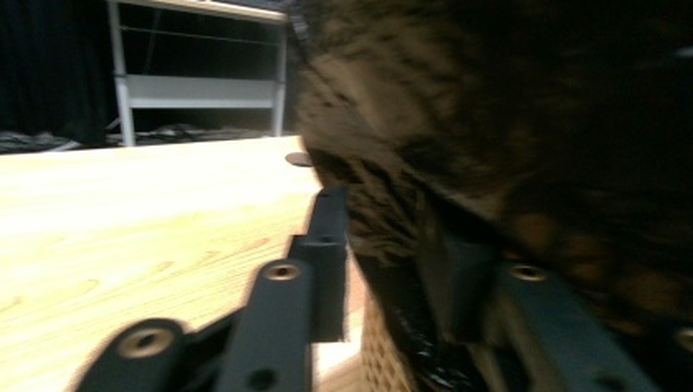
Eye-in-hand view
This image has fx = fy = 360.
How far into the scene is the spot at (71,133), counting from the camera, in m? About 1.610 metres
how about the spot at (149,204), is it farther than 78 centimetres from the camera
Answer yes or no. No
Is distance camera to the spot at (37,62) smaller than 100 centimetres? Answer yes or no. No
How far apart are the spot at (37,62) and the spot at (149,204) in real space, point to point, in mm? About 1649 millimetres
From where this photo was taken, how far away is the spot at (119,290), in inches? About 9.8 inches
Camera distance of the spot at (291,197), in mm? About 403 millimetres
